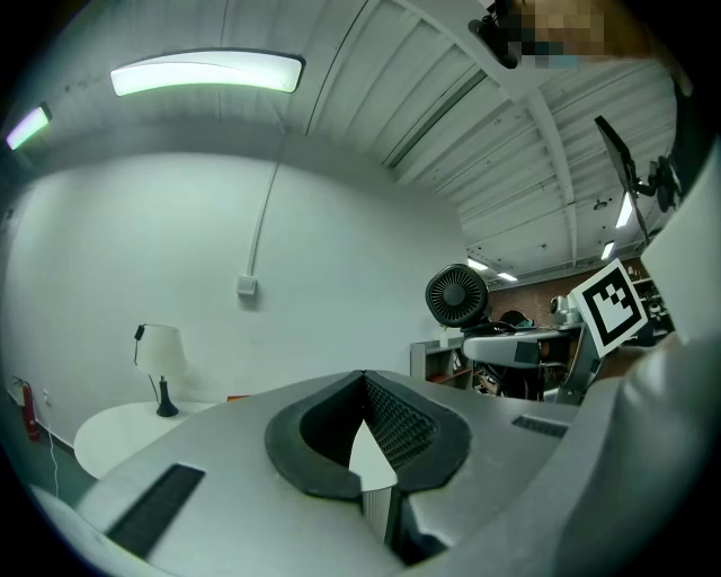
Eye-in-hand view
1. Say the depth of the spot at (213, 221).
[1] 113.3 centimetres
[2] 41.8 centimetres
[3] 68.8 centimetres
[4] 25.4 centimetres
[3]
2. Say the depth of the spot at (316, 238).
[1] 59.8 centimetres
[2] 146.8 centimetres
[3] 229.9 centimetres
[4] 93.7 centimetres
[4]
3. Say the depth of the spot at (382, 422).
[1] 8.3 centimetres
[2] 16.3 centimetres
[1]
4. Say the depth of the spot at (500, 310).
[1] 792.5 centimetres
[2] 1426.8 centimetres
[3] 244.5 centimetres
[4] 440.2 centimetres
[4]
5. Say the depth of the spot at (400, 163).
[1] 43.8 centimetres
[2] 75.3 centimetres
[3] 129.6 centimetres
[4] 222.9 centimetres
[3]
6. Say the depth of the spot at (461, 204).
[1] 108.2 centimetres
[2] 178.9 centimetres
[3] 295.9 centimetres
[2]
